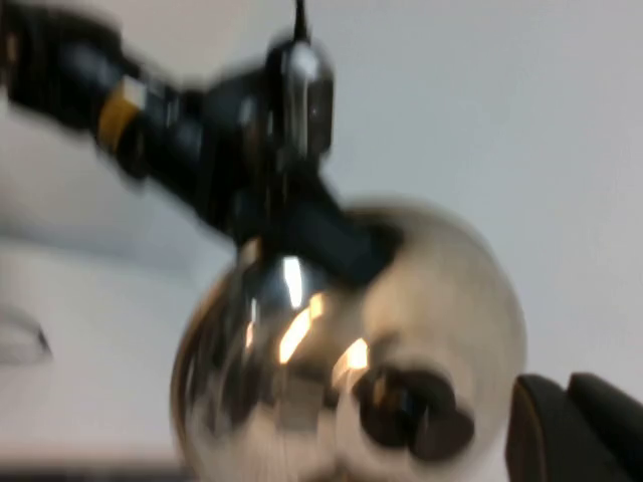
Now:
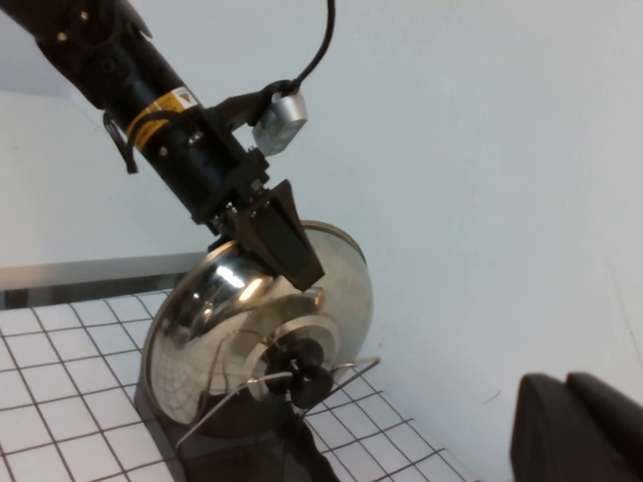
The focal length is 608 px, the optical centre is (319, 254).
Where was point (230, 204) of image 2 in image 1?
moved
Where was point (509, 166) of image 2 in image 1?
hidden
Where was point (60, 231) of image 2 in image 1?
[133, 424]
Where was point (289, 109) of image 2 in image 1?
moved
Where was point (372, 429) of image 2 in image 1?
out of view
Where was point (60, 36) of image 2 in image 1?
moved
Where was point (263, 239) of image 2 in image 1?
moved
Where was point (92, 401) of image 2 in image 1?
out of view
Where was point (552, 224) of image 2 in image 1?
out of view
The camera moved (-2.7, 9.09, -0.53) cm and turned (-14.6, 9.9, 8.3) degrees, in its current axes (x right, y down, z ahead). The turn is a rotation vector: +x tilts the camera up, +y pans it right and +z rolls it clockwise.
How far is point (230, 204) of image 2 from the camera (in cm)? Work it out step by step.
Same point in image 1: it moved, so can't triangulate
Estimated depth: about 39.2 cm
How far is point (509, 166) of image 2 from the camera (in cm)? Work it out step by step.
Same point in image 1: hidden, so can't triangulate
Estimated depth: about 61.0 cm
